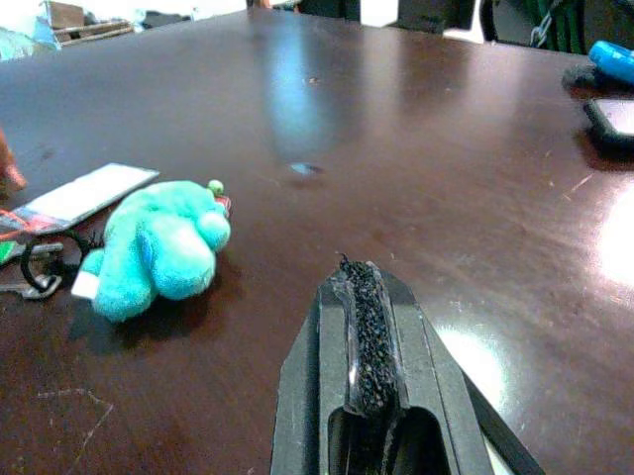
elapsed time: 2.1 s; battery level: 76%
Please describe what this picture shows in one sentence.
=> The picture shows a dark, glossy table viewed from above a black gripper, with a small teal plush toy attached to keys on the left and a few other objects near the edges.
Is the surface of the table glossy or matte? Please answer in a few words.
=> Glossy, with visible reflections.
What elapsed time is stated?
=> The stated elapsed time is 2.1 s.
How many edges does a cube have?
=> A cube has twelve edges.
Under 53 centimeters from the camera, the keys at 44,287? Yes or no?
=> yes
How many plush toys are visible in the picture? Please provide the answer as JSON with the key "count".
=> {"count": 1}
